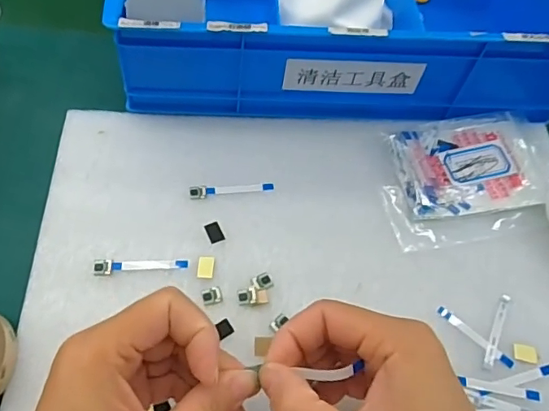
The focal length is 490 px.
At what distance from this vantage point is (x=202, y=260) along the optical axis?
0.325 meters

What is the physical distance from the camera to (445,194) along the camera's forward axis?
1.185 feet

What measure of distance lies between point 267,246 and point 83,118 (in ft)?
0.567

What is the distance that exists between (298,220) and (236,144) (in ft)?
0.254

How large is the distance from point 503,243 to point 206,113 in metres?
0.233

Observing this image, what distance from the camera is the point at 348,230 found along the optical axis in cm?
34.7

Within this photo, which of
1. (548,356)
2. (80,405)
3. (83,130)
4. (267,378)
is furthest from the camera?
(83,130)

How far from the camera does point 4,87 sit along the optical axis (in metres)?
0.380

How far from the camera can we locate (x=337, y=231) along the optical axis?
1.136 ft

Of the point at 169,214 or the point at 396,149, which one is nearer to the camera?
the point at 169,214

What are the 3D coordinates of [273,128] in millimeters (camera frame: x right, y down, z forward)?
(-1, -60, 383)

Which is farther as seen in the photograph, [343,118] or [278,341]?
[343,118]

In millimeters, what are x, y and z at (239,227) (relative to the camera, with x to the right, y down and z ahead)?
(-24, 15, 338)

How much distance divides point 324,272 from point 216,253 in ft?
0.236

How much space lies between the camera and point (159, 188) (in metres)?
0.348

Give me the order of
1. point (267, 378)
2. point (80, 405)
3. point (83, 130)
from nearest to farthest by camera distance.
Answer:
point (80, 405) < point (267, 378) < point (83, 130)

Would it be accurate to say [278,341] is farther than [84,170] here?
No

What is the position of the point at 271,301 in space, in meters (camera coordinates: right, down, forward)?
(-0.002, 0.060, 0.316)

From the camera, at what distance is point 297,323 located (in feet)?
0.812

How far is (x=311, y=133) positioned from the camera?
0.384 metres

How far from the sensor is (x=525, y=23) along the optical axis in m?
0.439

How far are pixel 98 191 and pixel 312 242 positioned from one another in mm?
154

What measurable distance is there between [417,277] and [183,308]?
0.177 m
